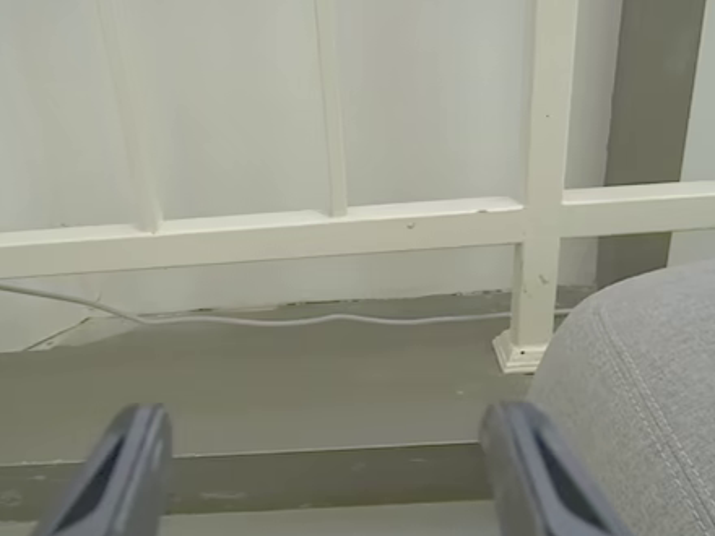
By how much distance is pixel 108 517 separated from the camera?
8.2 centimetres

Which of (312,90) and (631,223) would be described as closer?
(631,223)

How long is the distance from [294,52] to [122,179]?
0.276 m

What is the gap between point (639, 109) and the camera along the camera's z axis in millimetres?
1000

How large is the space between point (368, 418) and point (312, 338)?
193mm

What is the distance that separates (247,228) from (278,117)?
0.270 metres

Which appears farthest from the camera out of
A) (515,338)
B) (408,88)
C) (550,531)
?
(408,88)

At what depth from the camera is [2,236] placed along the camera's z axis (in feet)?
2.747

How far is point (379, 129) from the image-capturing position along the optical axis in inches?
41.37

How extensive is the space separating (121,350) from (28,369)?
0.116 m

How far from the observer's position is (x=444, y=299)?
41.37 inches

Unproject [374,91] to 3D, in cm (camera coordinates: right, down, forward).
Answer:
(2.1, -21.8, 103.2)

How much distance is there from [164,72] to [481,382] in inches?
21.56

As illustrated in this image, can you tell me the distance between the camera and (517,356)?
0.888m

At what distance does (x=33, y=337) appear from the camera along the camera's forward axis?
1.073 m

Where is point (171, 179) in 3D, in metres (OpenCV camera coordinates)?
(-0.248, -0.117, 1.068)

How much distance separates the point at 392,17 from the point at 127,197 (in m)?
0.405

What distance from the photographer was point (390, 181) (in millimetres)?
1078

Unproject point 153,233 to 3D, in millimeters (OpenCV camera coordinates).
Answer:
(-210, -35, 818)

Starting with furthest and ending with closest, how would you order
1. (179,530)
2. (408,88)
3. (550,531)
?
1. (408,88)
2. (179,530)
3. (550,531)

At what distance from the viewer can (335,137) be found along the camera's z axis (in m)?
0.795

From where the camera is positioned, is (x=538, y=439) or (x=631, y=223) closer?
(x=538, y=439)
